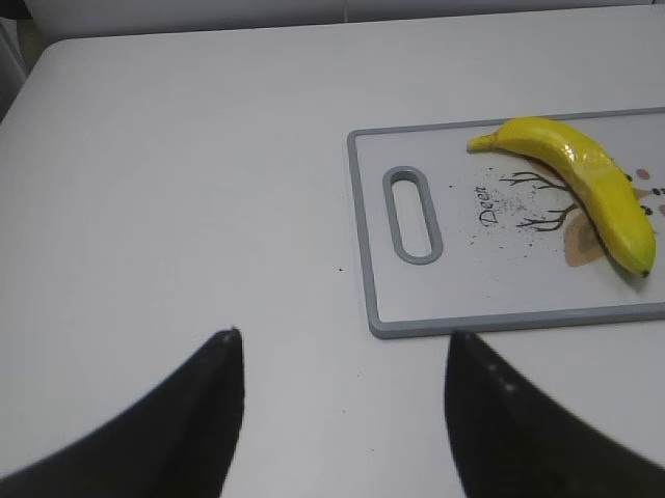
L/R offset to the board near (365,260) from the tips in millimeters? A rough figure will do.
right by 20
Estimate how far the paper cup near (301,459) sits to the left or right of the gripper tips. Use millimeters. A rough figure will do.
no paper cup visible
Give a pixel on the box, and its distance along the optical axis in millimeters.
box not found
